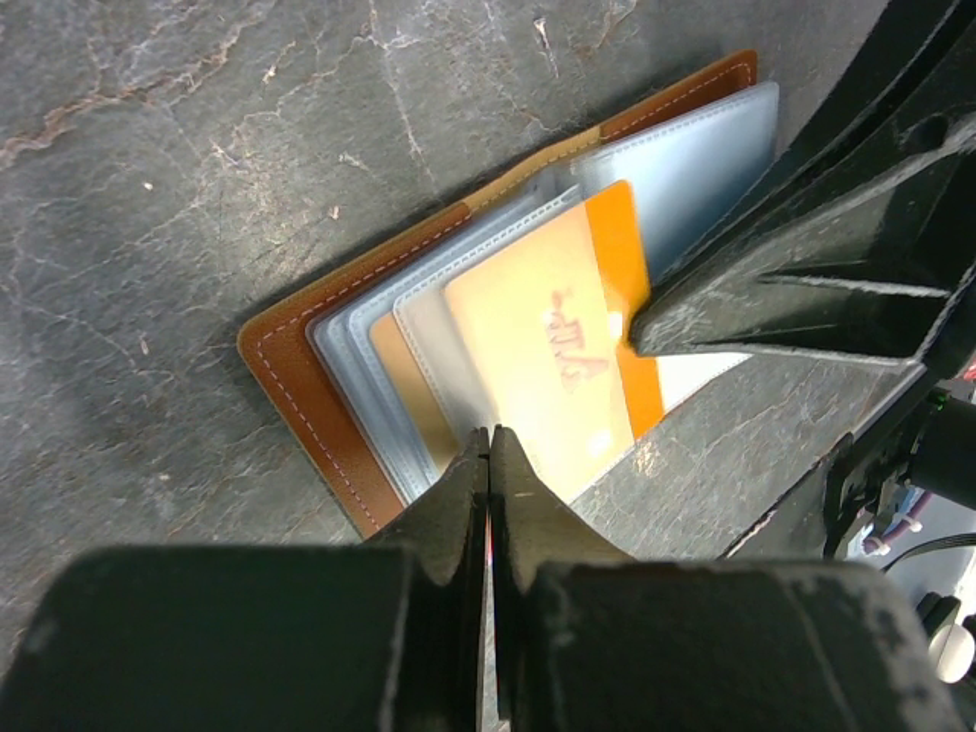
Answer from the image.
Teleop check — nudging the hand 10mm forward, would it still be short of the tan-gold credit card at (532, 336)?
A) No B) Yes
B)
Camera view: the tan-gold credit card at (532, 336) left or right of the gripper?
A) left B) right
B)
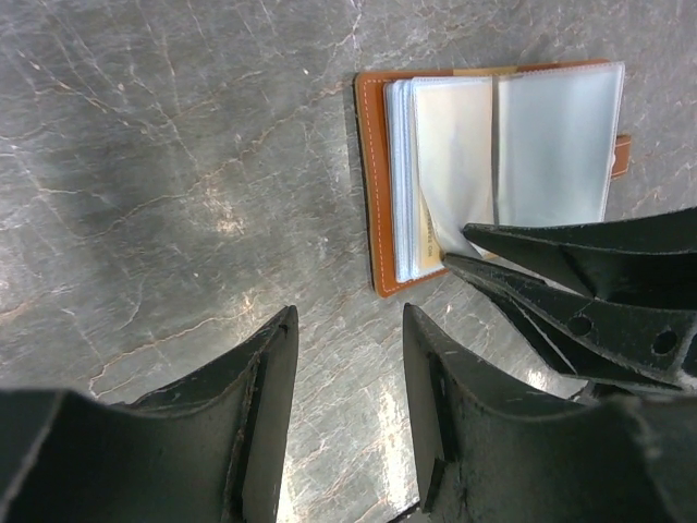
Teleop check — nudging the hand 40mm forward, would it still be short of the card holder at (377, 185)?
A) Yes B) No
A)
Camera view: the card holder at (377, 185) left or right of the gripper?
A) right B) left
A)
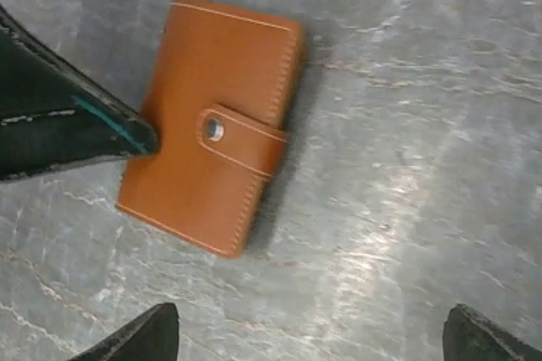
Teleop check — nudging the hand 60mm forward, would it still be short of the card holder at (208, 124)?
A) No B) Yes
B)
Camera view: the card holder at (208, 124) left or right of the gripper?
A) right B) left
B)
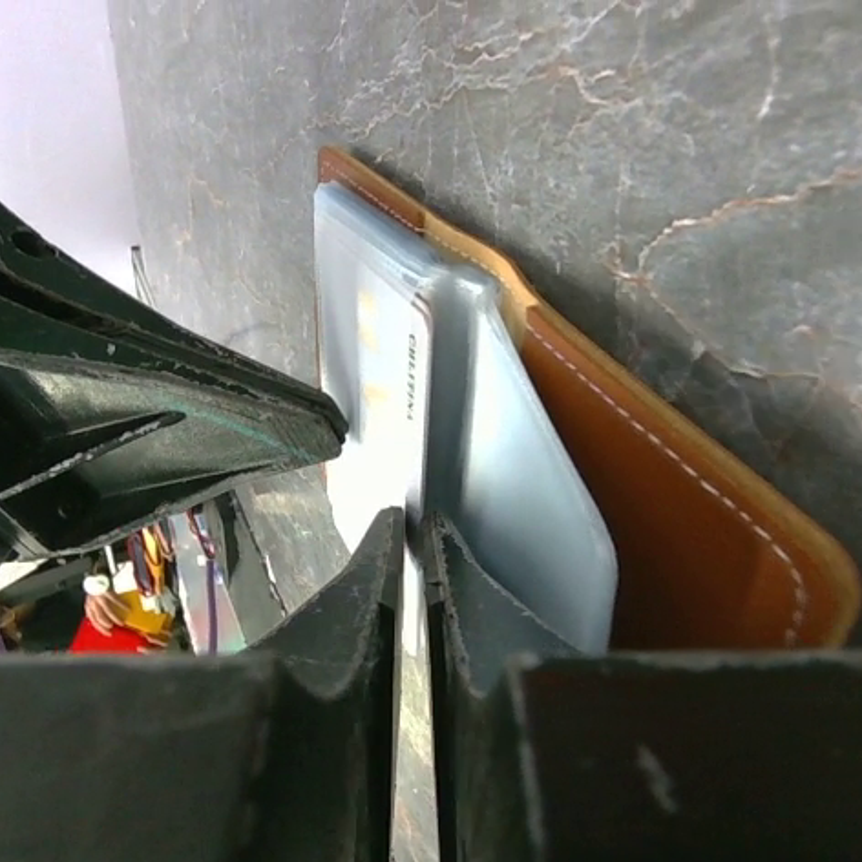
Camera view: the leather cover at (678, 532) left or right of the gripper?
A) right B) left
A)
